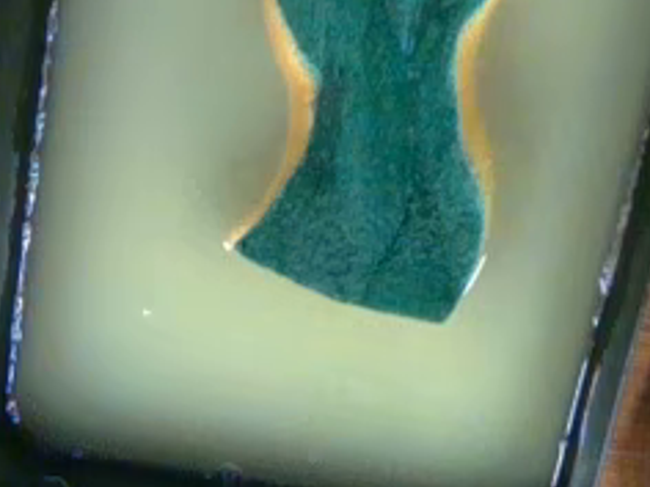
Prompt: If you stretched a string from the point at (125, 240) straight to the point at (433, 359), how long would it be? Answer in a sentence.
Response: A straight line from the point at (125, 240) to the point at (433, 359) would be 0.106 m long.

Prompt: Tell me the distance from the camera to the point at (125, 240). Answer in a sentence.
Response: Along the camera's viewing axis, the point at (125, 240) is 0.306 m out.

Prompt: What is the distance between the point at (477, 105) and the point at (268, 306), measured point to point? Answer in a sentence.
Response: Measured point to point, the point at (477, 105) and the point at (268, 306) are 0.095 m apart.

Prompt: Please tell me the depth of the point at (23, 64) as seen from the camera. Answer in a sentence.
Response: The estimated depth of the point at (23, 64) from the camera is 0.282 m.

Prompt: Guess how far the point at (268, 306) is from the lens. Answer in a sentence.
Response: Along the camera's viewing axis, the point at (268, 306) is 0.306 m out.

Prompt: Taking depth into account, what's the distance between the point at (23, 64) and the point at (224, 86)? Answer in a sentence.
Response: The 3D distance between the point at (23, 64) and the point at (224, 86) comes to 0.055 m.

